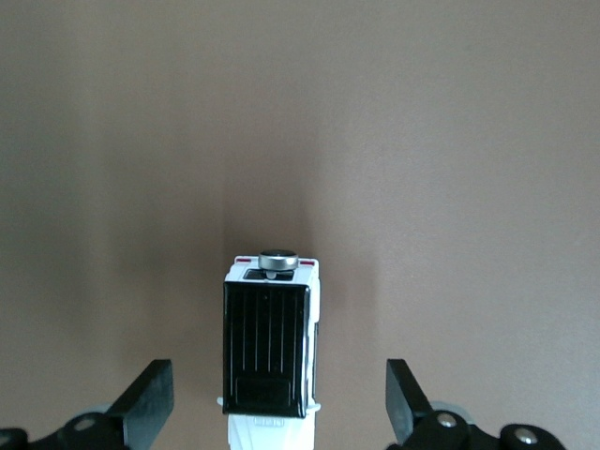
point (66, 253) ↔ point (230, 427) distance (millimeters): 150
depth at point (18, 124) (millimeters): 222
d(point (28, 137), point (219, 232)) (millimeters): 132
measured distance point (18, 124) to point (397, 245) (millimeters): 243
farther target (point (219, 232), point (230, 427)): point (219, 232)
